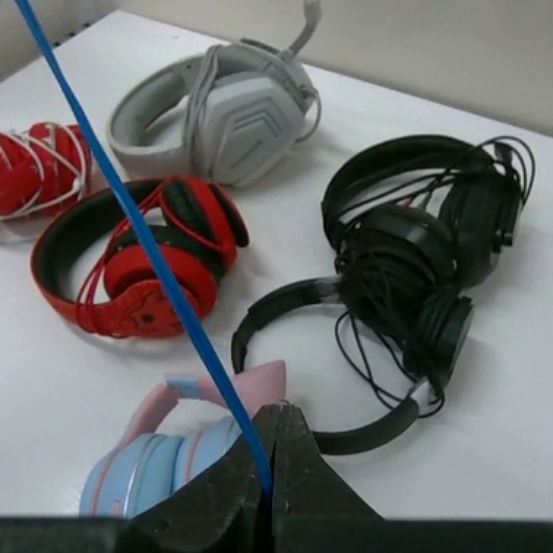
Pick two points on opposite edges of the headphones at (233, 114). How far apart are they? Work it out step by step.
Physical span ≈ 13.6 cm
Edge pixels: (204, 53), (263, 174)
Apparent span = √((263 - 204)² + (174 - 53)²) = 135 px
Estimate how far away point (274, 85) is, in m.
0.51
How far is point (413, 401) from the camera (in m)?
0.38
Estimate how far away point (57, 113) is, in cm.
67.3
